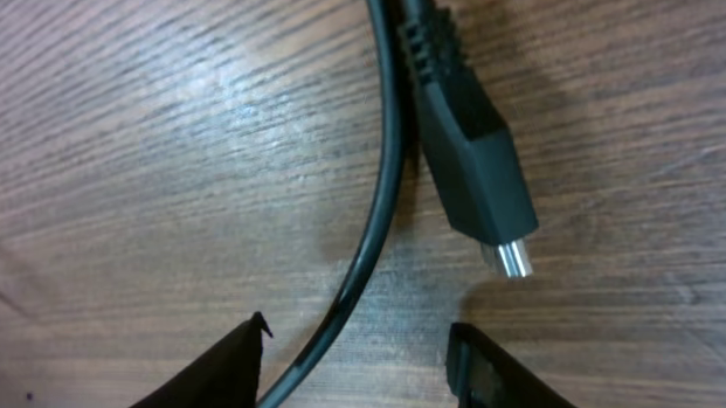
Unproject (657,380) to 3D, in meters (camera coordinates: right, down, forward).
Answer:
(0.067, 0.040, 0.087)

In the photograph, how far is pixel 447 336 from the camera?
102 mm

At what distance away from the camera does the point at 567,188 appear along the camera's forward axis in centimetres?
7.9

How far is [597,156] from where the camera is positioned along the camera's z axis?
0.07m

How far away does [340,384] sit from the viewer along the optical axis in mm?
122

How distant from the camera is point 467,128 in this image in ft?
0.22

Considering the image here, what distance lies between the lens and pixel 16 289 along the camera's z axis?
0.17 m

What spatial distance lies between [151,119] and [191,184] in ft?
0.07

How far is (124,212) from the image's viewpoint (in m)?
0.13

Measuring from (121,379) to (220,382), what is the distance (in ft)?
0.46

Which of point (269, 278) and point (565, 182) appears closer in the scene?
point (565, 182)

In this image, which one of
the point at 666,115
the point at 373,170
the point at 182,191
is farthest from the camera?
the point at 182,191

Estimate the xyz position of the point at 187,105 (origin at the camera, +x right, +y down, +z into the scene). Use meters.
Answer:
(-0.049, -0.027, 0.105)

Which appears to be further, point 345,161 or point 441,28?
point 345,161

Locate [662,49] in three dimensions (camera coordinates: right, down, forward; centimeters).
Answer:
(5.2, -2.7, 6.6)

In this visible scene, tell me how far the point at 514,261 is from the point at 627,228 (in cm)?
2.4

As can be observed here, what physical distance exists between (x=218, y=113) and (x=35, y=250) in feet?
0.40

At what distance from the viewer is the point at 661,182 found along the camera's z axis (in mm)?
73

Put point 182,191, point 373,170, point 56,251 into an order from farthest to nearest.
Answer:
1. point 56,251
2. point 182,191
3. point 373,170

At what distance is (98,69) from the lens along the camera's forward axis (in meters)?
0.11

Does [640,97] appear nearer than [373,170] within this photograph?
Yes

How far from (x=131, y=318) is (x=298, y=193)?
4.02 inches

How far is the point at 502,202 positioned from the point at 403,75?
3.3 centimetres
